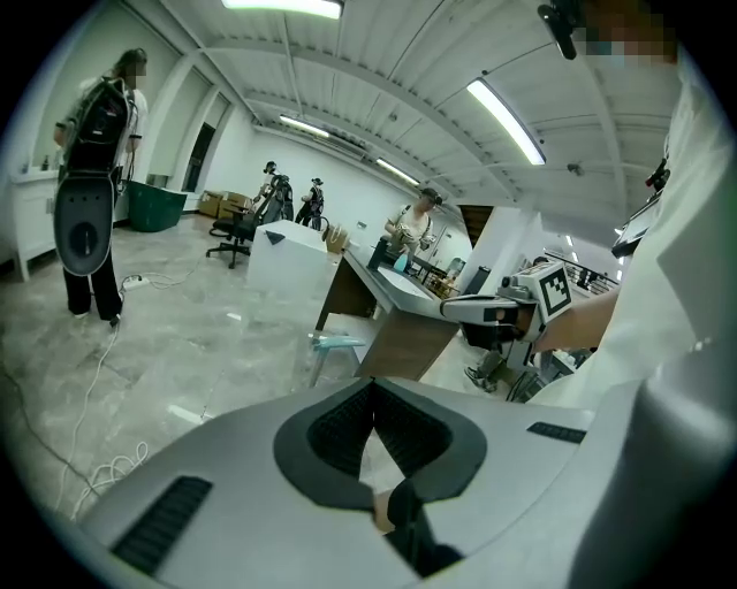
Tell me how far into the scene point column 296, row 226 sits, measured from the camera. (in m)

around 2.36 metres

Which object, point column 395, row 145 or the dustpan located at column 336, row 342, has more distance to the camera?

point column 395, row 145

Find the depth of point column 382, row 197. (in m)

around 4.62 metres

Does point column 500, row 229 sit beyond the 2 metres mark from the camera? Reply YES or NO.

YES

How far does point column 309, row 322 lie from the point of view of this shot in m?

around 1.49 metres

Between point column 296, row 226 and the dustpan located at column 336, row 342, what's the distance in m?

around 2.50 metres

